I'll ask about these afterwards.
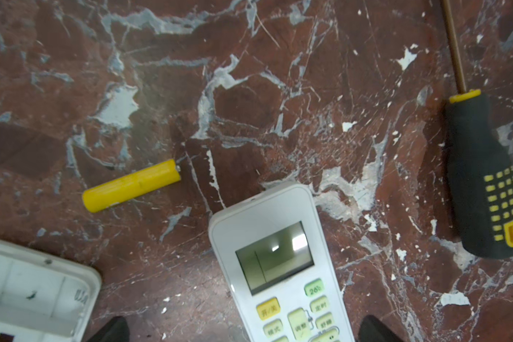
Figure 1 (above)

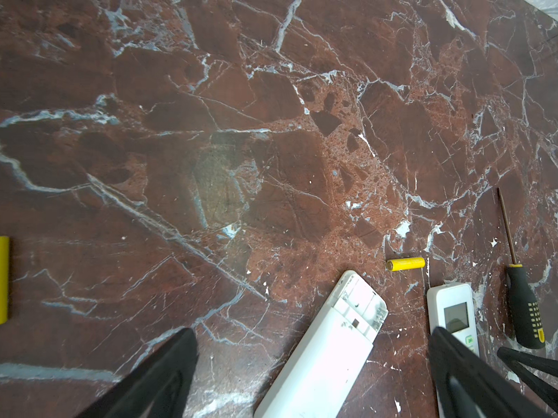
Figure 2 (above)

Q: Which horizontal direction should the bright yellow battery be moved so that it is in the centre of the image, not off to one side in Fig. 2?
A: left
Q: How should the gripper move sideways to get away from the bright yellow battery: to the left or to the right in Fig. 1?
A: right
